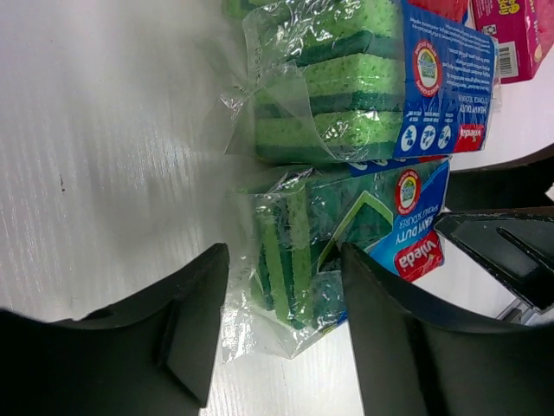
> Estimate the distance between the camera and the point at (9, 164). Measure in centimetres. Round it. Tell me briefly.
Its depth is about 12 centimetres.
> How far away from the viewer does the point at (384, 335) sit? Measure in centimetres. Round it. Tell me briefly.
It's about 8 centimetres away.
> Could you estimate how far the point at (268, 149) is from the camera? Measure in centimetres. Round it. Tell me briefly.
Depth: 16 centimetres.
